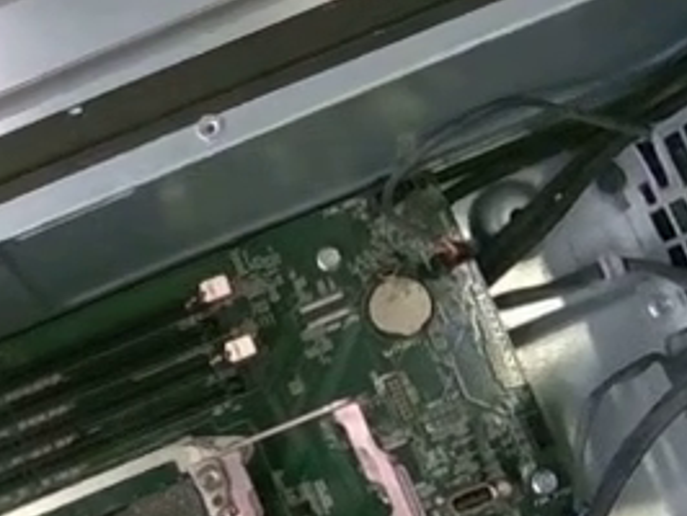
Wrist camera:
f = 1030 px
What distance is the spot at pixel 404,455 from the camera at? 0.338 metres
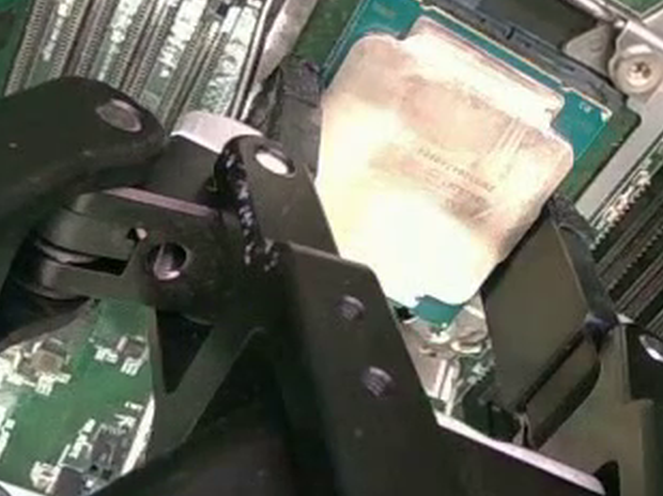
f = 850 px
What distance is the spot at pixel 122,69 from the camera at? 0.158 metres
